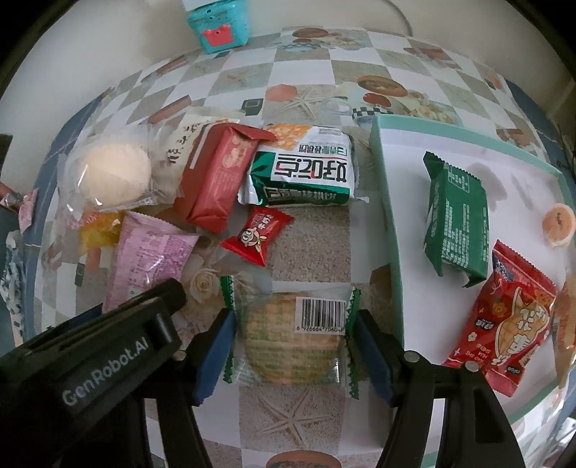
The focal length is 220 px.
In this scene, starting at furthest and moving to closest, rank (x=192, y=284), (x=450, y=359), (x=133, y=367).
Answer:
(x=192, y=284) → (x=450, y=359) → (x=133, y=367)

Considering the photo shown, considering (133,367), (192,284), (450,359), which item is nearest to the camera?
(133,367)

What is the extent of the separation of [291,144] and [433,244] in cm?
10.1

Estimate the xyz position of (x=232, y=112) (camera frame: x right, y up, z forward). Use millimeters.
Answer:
(-49, 116, 150)

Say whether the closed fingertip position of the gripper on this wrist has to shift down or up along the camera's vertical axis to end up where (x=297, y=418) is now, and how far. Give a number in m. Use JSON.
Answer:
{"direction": "down", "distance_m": 0.065}

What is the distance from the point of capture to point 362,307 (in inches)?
4.77

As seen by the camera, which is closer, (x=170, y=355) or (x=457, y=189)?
(x=170, y=355)

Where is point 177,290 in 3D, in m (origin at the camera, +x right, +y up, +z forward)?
(-0.064, -0.021, 0.112)

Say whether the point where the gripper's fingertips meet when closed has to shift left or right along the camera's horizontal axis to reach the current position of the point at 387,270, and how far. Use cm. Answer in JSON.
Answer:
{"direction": "right", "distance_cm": 5.6}

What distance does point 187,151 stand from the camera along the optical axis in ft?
0.449

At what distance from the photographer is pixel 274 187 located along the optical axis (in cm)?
11.9

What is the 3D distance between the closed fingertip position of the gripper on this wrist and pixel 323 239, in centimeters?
4.9

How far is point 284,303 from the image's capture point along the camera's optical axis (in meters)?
0.105

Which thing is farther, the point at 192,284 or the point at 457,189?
the point at 192,284

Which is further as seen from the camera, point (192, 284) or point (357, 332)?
point (192, 284)

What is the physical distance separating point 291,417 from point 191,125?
22.6 cm

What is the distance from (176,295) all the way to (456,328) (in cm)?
17.2

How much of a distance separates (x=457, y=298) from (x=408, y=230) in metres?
0.057

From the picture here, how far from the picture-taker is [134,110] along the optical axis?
198mm

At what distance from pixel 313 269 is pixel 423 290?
7.0cm

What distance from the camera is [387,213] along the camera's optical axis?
0.365 feet

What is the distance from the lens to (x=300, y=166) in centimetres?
11.7

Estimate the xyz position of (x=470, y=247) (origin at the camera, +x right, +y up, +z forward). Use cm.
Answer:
(10.0, 0.4, 9.4)

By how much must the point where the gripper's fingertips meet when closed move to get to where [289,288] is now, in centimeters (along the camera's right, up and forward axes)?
(-0.3, 1.7, -0.1)

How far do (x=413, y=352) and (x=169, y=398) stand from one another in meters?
0.087

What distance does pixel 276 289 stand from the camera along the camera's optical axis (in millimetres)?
129

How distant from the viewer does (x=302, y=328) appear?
10.0 centimetres
